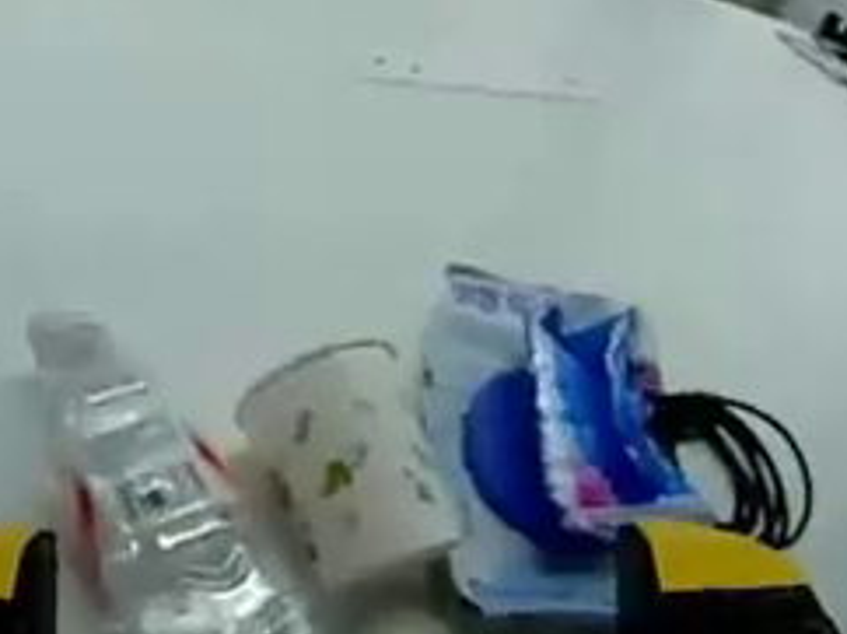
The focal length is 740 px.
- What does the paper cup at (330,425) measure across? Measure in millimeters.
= 51
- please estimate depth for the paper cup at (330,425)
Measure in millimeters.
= 254
